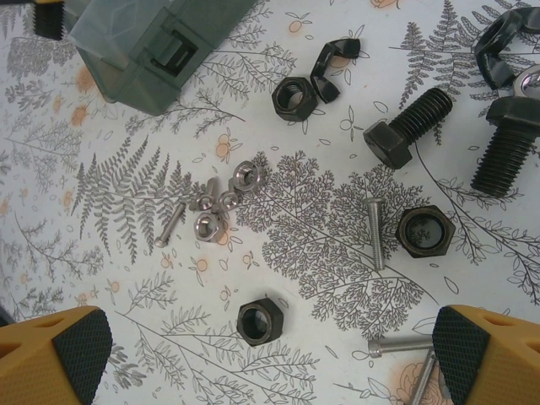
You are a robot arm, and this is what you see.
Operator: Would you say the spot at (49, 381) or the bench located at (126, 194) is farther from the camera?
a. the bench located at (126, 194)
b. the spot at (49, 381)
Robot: a. the bench located at (126, 194)
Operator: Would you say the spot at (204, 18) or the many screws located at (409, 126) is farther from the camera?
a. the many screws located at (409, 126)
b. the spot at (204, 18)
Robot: b. the spot at (204, 18)
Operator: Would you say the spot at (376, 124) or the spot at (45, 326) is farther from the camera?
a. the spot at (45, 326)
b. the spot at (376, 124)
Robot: b. the spot at (376, 124)
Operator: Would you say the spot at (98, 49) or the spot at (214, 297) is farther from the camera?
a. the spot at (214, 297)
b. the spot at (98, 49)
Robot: b. the spot at (98, 49)
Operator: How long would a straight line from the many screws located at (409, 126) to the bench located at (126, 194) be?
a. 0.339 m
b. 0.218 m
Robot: b. 0.218 m
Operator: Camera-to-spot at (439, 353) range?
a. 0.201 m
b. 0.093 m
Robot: b. 0.093 m
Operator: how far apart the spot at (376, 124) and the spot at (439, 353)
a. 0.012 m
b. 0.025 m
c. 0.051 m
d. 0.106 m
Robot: d. 0.106 m
